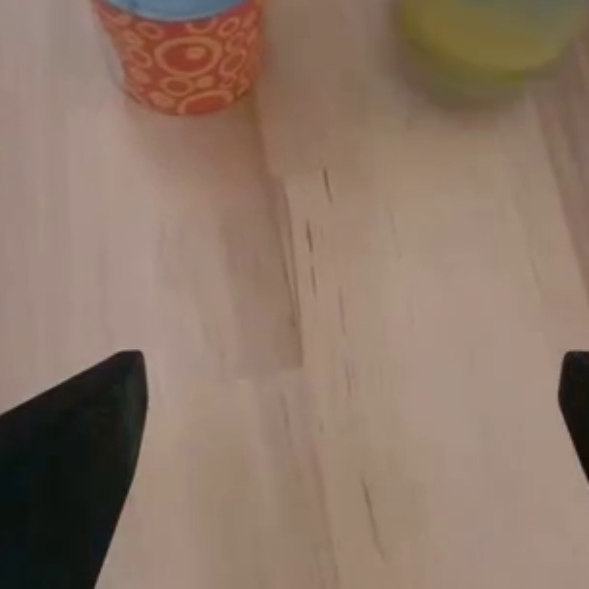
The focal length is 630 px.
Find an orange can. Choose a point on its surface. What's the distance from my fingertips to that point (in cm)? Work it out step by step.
Where the fingertips would meet: at (364, 373), depth ≈ 10.9 cm
Orange can: at (174, 2), depth ≈ 19.6 cm
Forward = object depth - fingertip depth = 19.6 - 10.9 = 8.7 cm
Right of the fingertips ≈ -5.1 cm
Down from the fingertips ≈ -10.1 cm
Total distance = √(forward² + right² + down²) = √(8.7² + (-5.1)² + (-10.1)²) = 14.3 cm
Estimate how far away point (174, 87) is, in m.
0.222
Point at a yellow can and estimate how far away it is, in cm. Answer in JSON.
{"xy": [512, 2], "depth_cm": 20.3}
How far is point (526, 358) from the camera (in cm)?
22.8
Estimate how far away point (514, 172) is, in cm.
24.9
